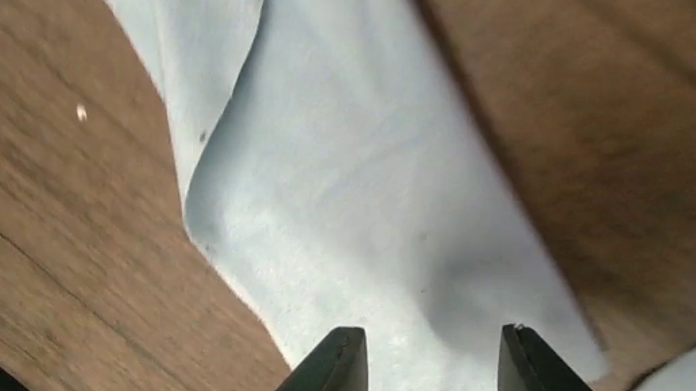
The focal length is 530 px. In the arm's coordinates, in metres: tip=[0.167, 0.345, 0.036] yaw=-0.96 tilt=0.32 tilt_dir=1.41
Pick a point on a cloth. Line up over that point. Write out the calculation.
Cloth: at (347, 198)
Where the gripper would land: (455, 304)
Offset right in the image ~ -0.024 m
Offset up in the image ~ 0.023 m
Image right, in the arm's axes = (cos(yaw), sin(yaw)) = (cos(-0.96), sin(-0.96)) = (0.574, -0.819)
Image up, in the arm's axes = (-sin(yaw), cos(yaw)) = (0.819, 0.574)
Move = offset right * image right + offset up * image up = -0.024 * (0.574, -0.819) + 0.023 * (0.819, 0.574) = (0.005, 0.033) m
Goal = tip + move = (0.167, 0.345) + (0.005, 0.033) = (0.172, 0.378) m
Length of the move = sqrt(0.005**2 + 0.033**2) = 0.033 m
Lined up before moving (within 0.02 m)? 0.033 >= 0.02, so no
